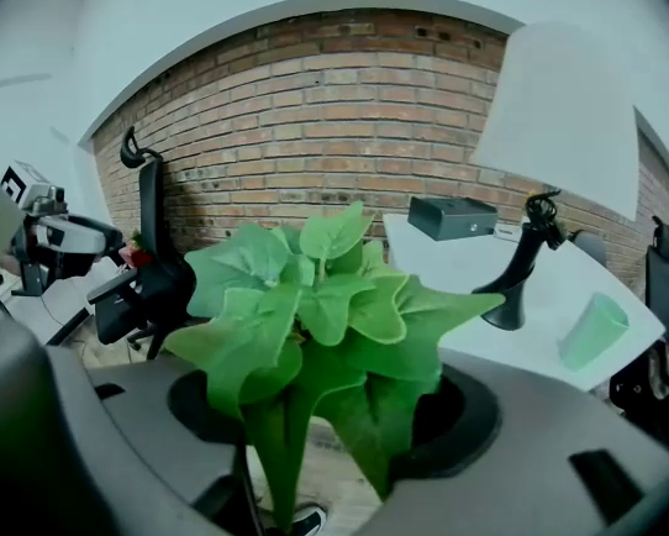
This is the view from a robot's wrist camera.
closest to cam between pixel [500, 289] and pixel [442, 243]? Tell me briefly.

Pixel [500, 289] is nearer.

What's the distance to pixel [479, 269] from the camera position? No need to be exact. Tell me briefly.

Looks like 34 cm.

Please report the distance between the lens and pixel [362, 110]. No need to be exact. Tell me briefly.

It's 48 cm away.

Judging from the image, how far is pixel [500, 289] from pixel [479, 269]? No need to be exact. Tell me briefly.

Estimated: 13 cm.

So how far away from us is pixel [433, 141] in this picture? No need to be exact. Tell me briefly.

Roughly 49 cm.

